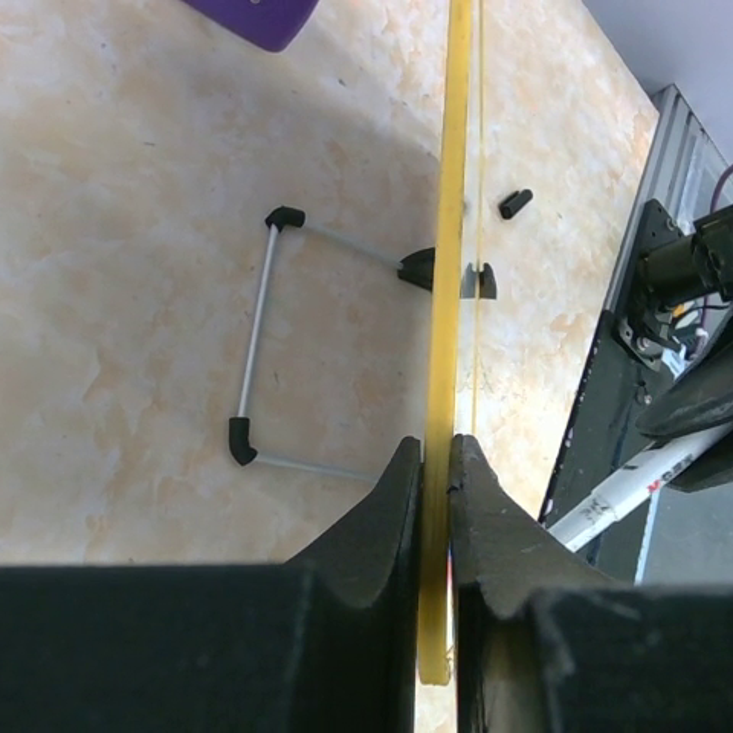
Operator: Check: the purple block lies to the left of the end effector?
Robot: Yes
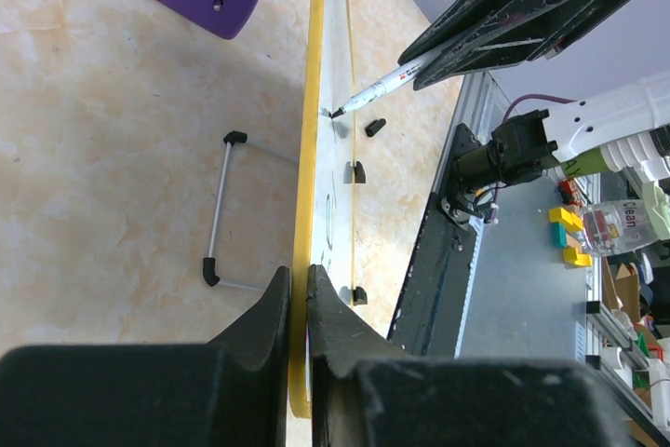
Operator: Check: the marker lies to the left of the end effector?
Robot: No
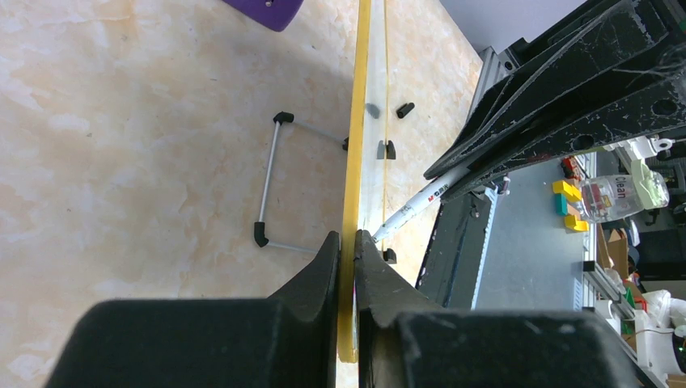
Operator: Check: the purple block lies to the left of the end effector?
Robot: Yes
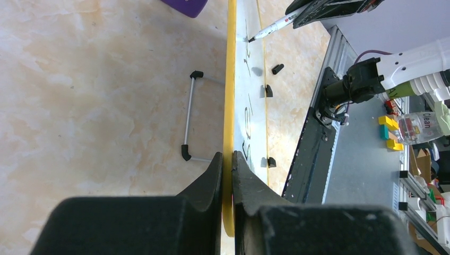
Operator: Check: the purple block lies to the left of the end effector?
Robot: Yes
